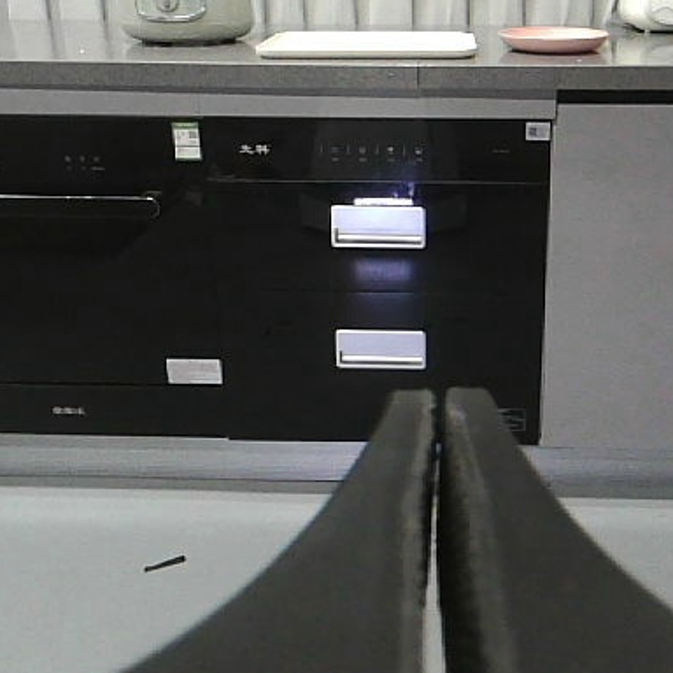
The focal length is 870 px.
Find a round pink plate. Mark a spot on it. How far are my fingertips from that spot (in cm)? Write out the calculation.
Where the fingertips would meet: pixel (439, 453), depth ≈ 12.0 cm
Round pink plate: pixel (537, 37), depth ≈ 155.7 cm
Forward = object depth - fingertip depth = 155.7 - 12.0 = 143.7 cm
Right of the fingertips ≈ 17.7 cm
Down from the fingertips ≈ -38.8 cm
Distance = √(forward² + right² + down²) = √(143.7² + 17.7² + (-38.8)²) = 149.9 cm
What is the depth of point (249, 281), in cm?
153.9
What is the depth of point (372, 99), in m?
1.416
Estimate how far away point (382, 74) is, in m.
1.392
